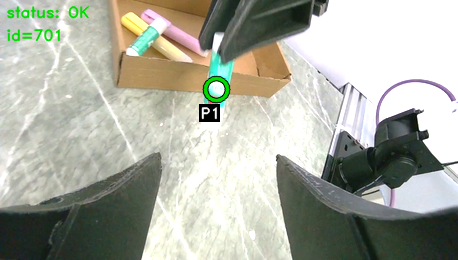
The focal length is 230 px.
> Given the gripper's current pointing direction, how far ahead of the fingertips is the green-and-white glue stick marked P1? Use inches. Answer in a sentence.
To be level with the green-and-white glue stick marked P1, the gripper must still advance 2.6 inches.
